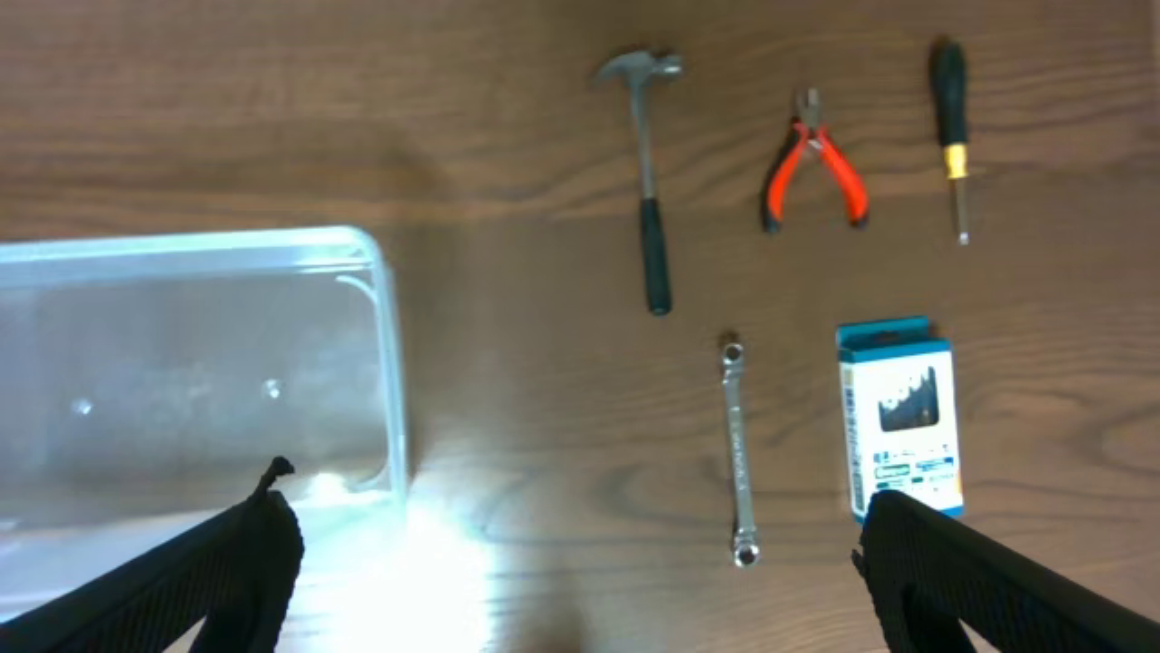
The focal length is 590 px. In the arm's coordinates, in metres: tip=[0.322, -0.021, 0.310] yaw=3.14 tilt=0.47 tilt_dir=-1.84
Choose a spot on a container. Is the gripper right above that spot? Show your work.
Container: at (203, 356)
Going straight down, the gripper lands at: (517, 383)
Error right in the image ≈ -0.208 m
Error up in the image ≈ 0.020 m
Image right, in the arm's axes = (cos(yaw), sin(yaw)) = (cos(3.14), sin(3.14)) = (-1.000, 0.002)
Image up, in the arm's axes = (-sin(yaw), cos(yaw)) = (-0.002, -1.000)
Move = error right * image right + error up * image up = -0.208 * (-1.000, 0.002) + 0.020 * (-0.002, -1.000) = (0.208, -0.020) m
Goal = tip + move = (0.322, -0.021) + (0.208, -0.020) = (0.530, -0.041) m
Distance to move = sqrt(0.208^2 + (-0.020)^2) = 0.209 m
Lined up (within 0.02 m)? 0.209 >= 0.02, so no
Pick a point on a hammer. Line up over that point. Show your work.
Hammer: at (638, 66)
Going straight down, the gripper lands at: (517, 383)
Error right in the image ≈ 0.084 m
Error up in the image ≈ 0.223 m
Image right, in the arm's axes = (cos(yaw), sin(yaw)) = (cos(3.14), sin(3.14)) = (-1.000, 0.002)
Image up, in the arm's axes = (-sin(yaw), cos(yaw)) = (-0.002, -1.000)
Move = error right * image right + error up * image up = 0.084 * (-1.000, 0.002) + 0.223 * (-0.002, -1.000) = (-0.084, -0.223) m
Goal = tip + move = (0.322, -0.021) + (-0.084, -0.223) = (0.238, -0.244) m
Distance to move = sqrt((-0.084)^2 + (-0.223)^2) = 0.238 m
Lined up already (within 0.02 m)? 0.238 >= 0.02, so no
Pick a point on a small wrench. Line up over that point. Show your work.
Small wrench: at (747, 554)
Going straight down, the gripper lands at: (517, 383)
Error right in the image ≈ 0.169 m
Error up in the image ≈ -0.128 m
Image right, in the arm's axes = (cos(yaw), sin(yaw)) = (cos(3.14), sin(3.14)) = (-1.000, 0.002)
Image up, in the arm's axes = (-sin(yaw), cos(yaw)) = (-0.002, -1.000)
Move = error right * image right + error up * image up = 0.169 * (-1.000, 0.002) + (-0.128) * (-0.002, -1.000) = (-0.169, 0.128) m
Goal = tip + move = (0.322, -0.021) + (-0.169, 0.128) = (0.153, 0.107) m
Distance to move = sqrt((-0.169)^2 + 0.128^2) = 0.212 m
Lined up already (within 0.02 m)? 0.212 >= 0.02, so no
